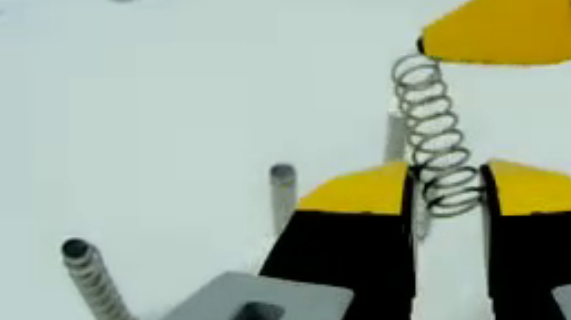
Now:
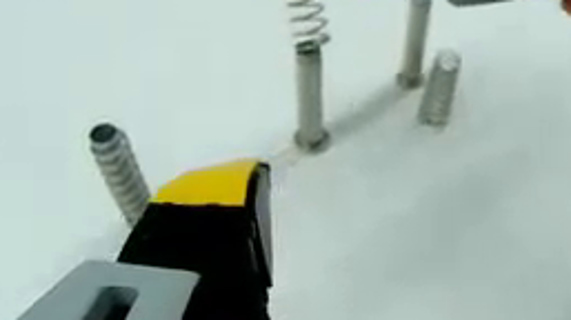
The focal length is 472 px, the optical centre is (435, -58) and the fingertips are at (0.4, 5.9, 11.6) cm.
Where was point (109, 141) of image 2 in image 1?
[83, 256]
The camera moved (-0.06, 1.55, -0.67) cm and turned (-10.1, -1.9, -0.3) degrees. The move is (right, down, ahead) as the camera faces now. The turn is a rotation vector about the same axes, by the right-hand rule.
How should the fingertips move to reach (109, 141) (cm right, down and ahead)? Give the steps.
In image 1: (83, 256)
Lens distortion: too large to triangulate
Estimated depth ≈ 12.2 cm
Right of the camera ≈ -11.1 cm
Down from the camera ≈ 6.8 cm
Offset = (right, down, depth) - fingertips = (-11.1, 6.8, 12.2) - (0.4, 5.9, 11.6) = (-11.5, 0.9, 0.6) cm
Between the fingers? no
